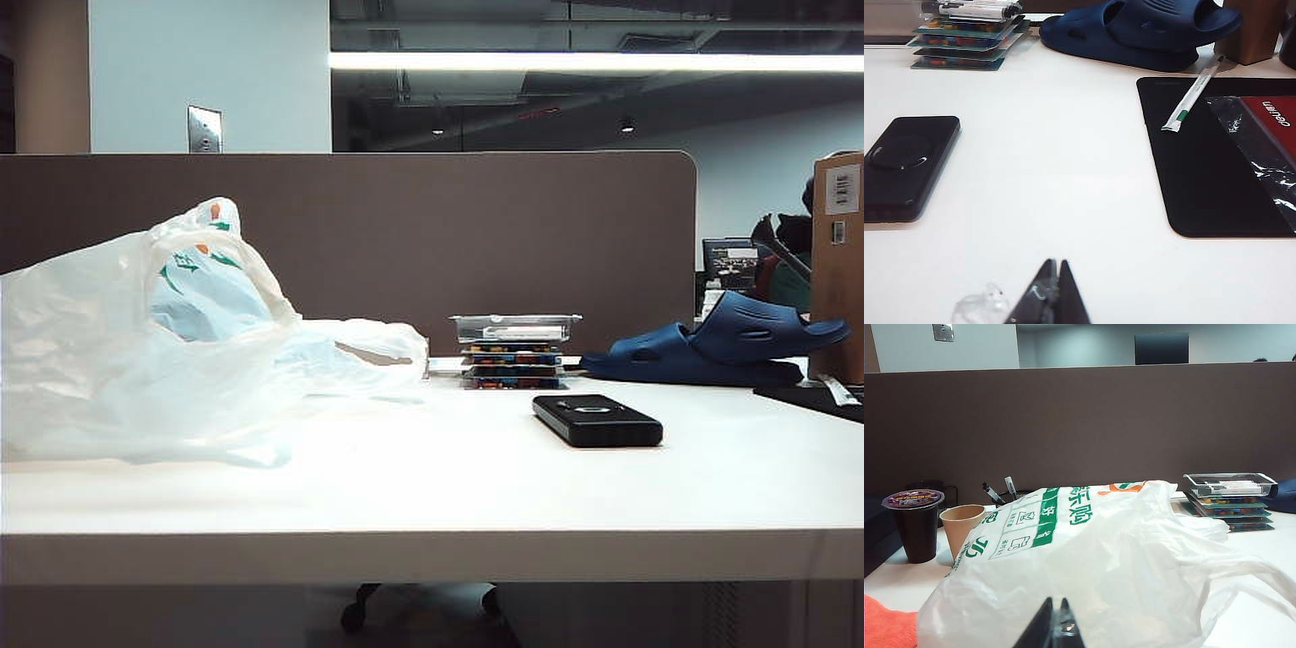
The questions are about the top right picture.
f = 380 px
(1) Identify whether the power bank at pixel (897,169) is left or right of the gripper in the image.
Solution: Left
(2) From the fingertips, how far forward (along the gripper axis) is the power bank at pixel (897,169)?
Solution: Roughly 7.8 inches
